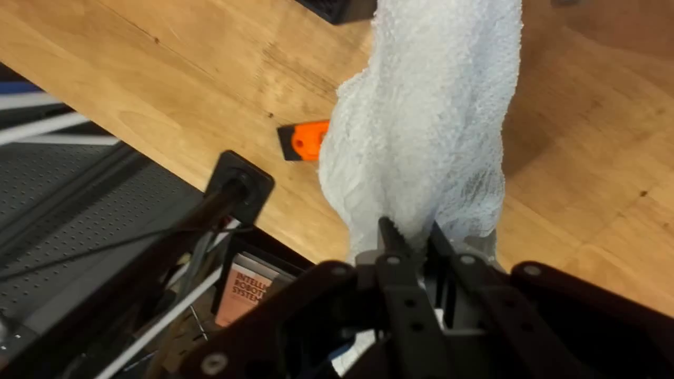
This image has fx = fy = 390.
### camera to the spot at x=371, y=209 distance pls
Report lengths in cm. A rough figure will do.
It's about 17 centimetres away.

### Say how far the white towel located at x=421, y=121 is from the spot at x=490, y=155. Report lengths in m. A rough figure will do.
I'd say 0.04 metres.

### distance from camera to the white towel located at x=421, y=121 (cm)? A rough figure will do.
Close to 15 centimetres.

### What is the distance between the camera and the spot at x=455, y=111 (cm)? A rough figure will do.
Depth: 14 centimetres.

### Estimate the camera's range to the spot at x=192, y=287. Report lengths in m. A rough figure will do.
I'd estimate 1.66 metres.

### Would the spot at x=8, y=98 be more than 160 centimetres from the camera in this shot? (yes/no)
No

